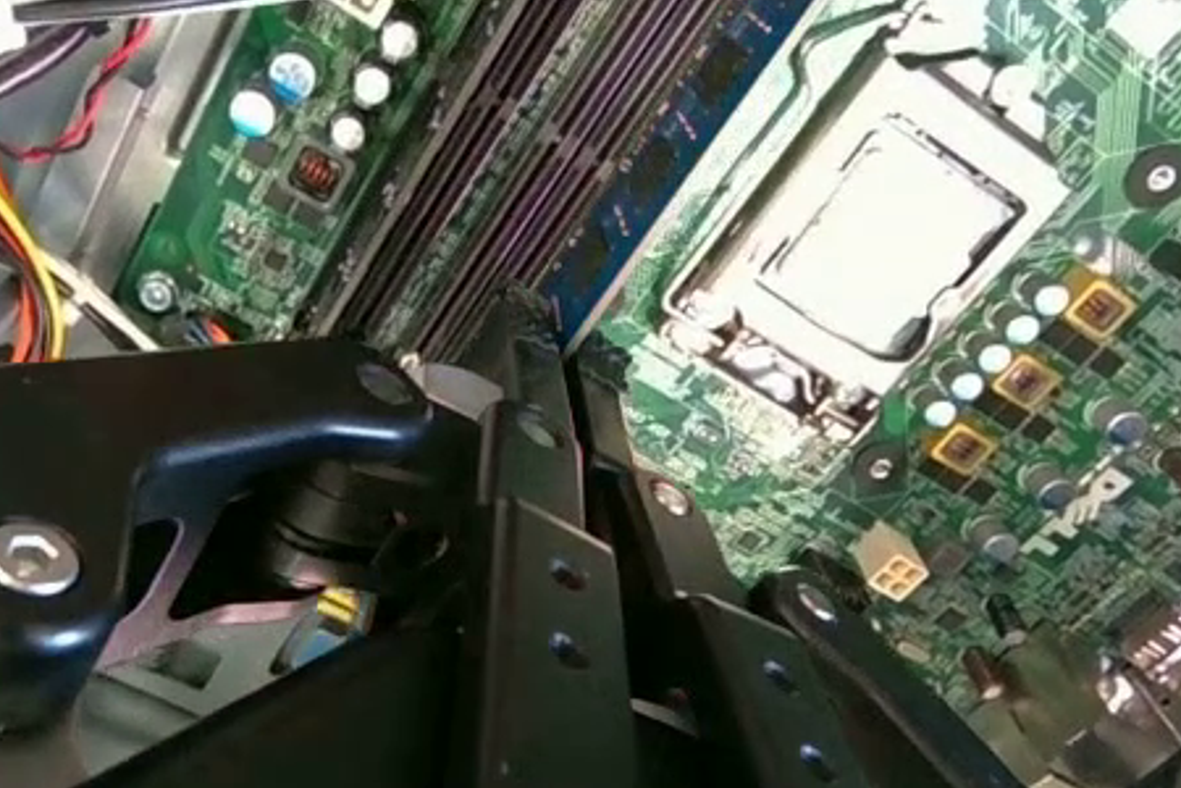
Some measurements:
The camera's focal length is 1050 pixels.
<question>What's the grasp width for the processor socket? Use a full sentence.</question>
<answer>The breadth of the processor socket is about 6.5 centimetres.</answer>
<question>Estimate the camera's range to the processor socket. Use a full sentence.</question>
<answer>The depth of the processor socket is 18.6 centimetres.</answer>
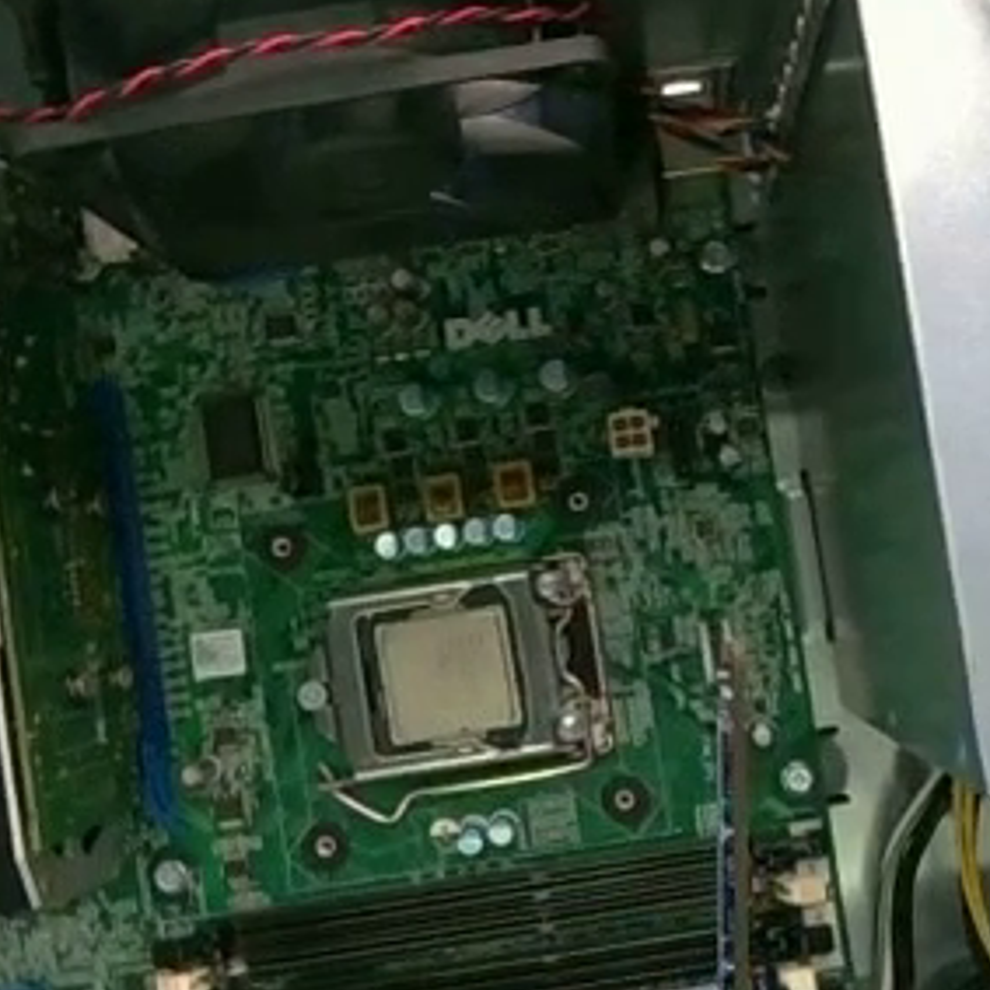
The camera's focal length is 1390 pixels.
<question>Estimate the camera's range to the processor socket. Use a full sentence.</question>
<answer>The depth of the processor socket is 33.7 centimetres.</answer>
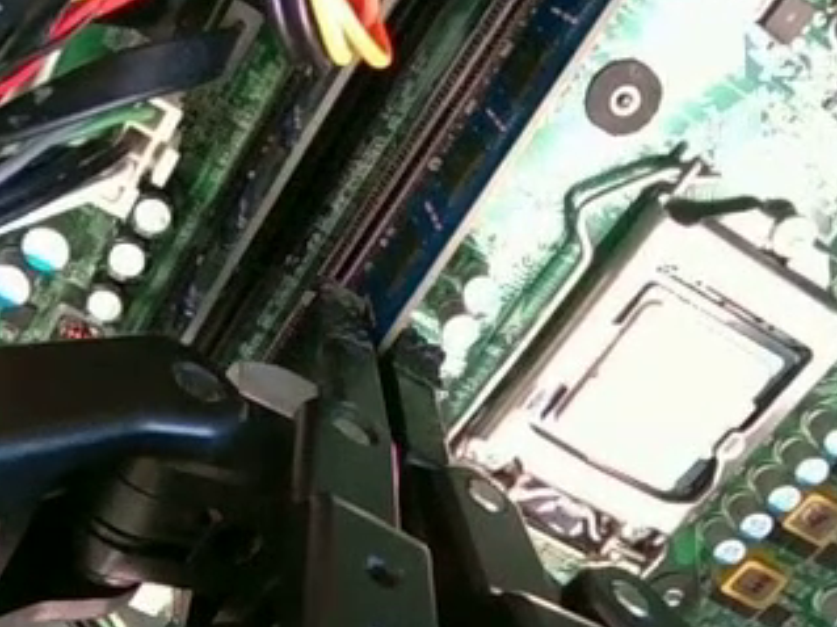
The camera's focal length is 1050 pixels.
<question>Estimate the camera's range to the processor socket. Use a full sentence.</question>
<answer>The depth of the processor socket is 17.8 centimetres.</answer>
